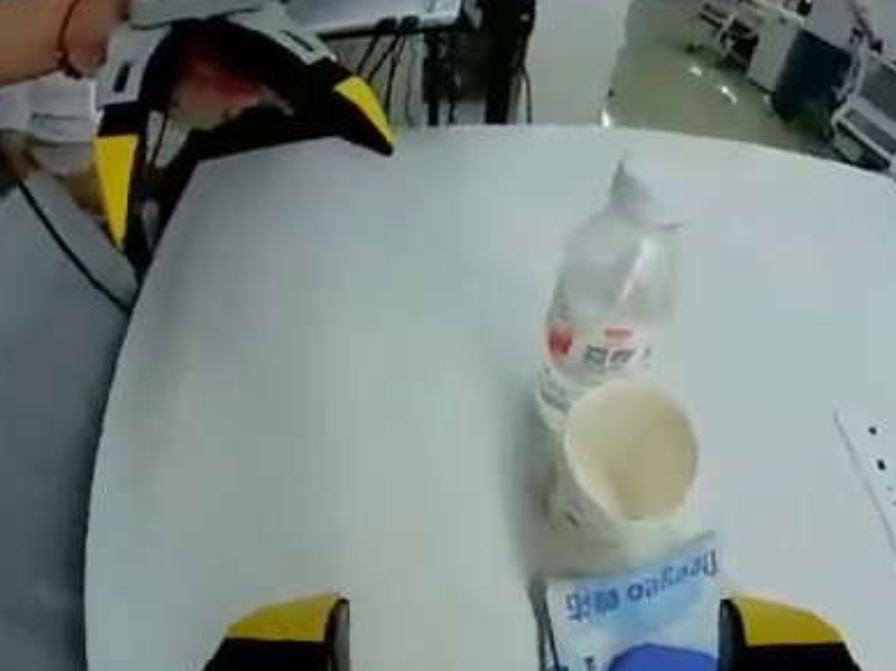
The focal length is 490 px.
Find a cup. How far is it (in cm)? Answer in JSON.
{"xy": [628, 447], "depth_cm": 22.5}
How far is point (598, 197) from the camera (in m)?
0.47
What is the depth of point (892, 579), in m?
0.27
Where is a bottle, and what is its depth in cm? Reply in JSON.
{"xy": [614, 290], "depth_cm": 20.9}
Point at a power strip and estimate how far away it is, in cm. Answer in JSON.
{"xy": [885, 482], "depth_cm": 31.5}
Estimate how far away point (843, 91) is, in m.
2.38
